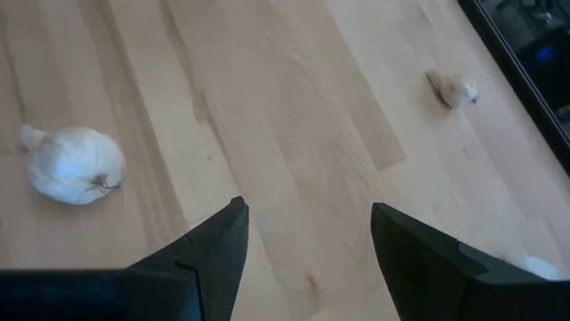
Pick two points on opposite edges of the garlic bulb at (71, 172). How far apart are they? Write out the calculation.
Real span ≈ 4.3 cm
Edges: (70, 203), (73, 128)
Span in pixels = √((73 − 70)² + (203 − 128)²) = 75 px
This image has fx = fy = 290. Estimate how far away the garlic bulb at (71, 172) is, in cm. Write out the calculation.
Depth = focal length × real span ÷ span in pixels = 290 × 4.3 ÷ 75 = 16.6 cm
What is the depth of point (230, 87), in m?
0.26
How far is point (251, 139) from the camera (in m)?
0.25
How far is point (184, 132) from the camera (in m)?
0.23
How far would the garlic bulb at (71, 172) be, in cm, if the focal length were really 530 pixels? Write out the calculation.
Depth = focal length × real span ÷ span in pixels = 530 × 4.3 ÷ 75 = 30.4 cm
